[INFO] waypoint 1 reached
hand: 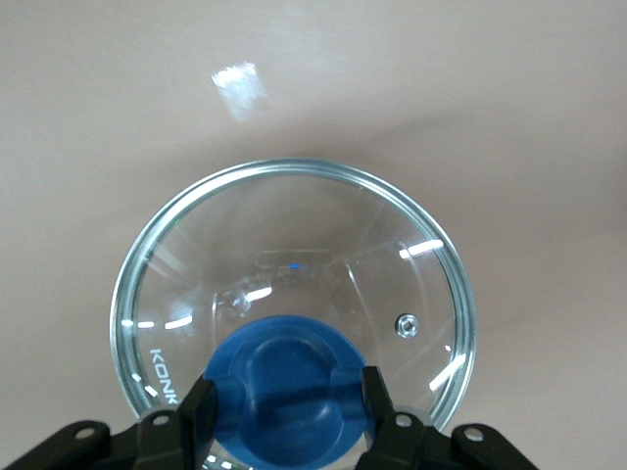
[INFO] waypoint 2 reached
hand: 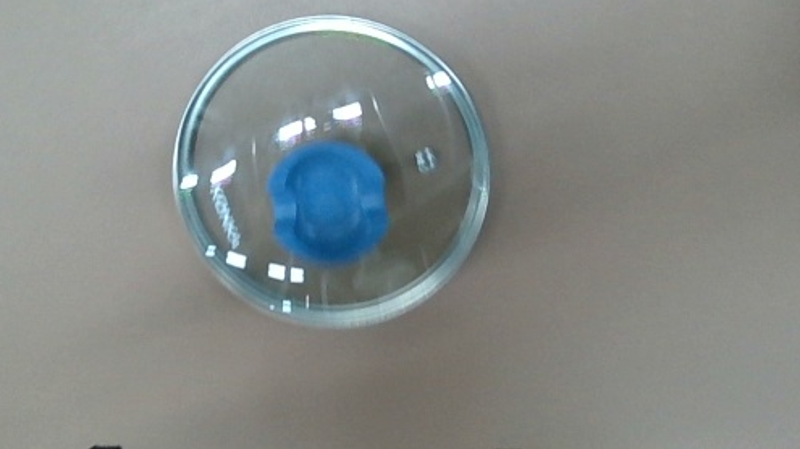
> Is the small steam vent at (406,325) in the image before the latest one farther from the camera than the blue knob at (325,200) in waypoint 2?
No
